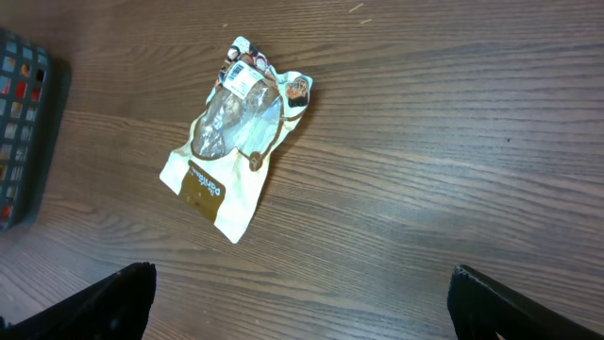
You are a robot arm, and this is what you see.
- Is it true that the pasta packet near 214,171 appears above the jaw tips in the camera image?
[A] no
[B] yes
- B
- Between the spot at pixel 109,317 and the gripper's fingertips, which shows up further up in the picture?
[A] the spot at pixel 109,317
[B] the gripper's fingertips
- B
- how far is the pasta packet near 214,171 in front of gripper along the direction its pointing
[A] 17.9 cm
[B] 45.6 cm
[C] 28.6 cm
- C
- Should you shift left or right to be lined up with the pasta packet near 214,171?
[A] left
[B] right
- A
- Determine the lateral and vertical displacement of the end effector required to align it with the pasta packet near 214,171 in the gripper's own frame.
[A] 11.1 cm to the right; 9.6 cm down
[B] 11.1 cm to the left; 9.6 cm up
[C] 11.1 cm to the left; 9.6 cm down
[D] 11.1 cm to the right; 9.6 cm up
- C
